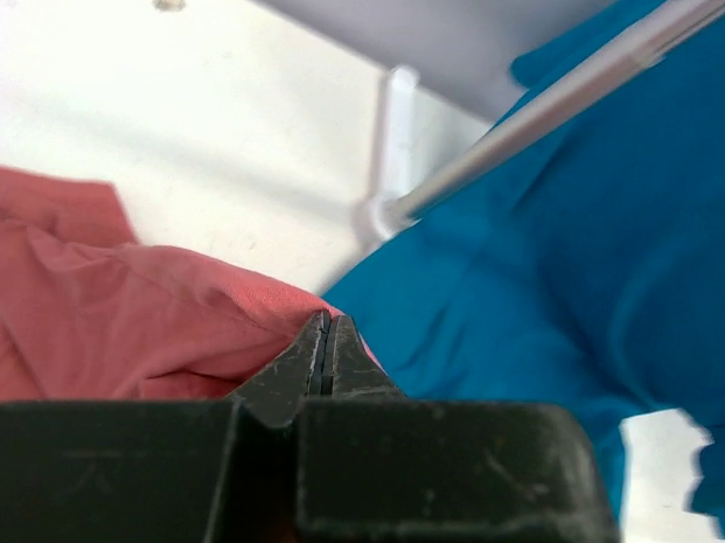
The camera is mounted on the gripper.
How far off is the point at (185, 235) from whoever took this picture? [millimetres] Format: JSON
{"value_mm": 351}
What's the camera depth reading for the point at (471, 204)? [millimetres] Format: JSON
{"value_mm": 476}
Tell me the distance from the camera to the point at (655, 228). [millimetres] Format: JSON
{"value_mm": 394}
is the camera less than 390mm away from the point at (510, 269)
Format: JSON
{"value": false}
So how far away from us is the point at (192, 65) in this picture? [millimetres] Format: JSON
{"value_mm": 400}
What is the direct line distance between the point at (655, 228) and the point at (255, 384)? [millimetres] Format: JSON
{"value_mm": 412}
